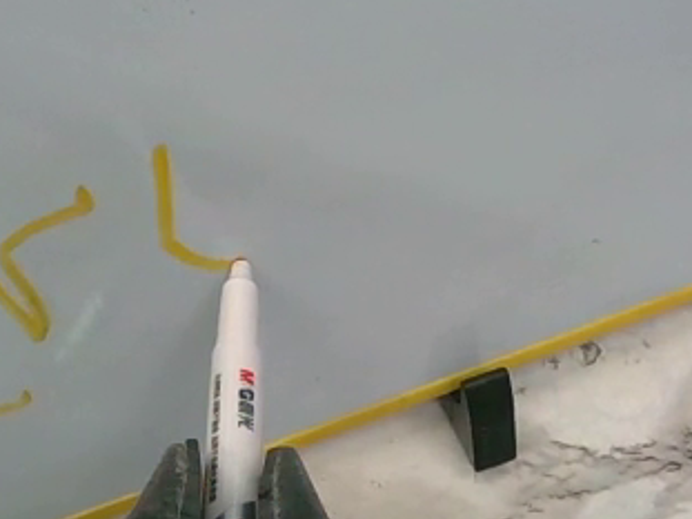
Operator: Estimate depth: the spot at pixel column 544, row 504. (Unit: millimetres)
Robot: 248mm
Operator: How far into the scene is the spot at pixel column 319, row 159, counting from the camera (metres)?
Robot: 0.187m
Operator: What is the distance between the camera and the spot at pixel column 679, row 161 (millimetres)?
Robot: 223mm
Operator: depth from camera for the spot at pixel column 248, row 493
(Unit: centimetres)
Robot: 12.9cm
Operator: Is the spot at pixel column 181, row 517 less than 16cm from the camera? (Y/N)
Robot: Y
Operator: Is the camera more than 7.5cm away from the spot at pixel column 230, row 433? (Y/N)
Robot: Y
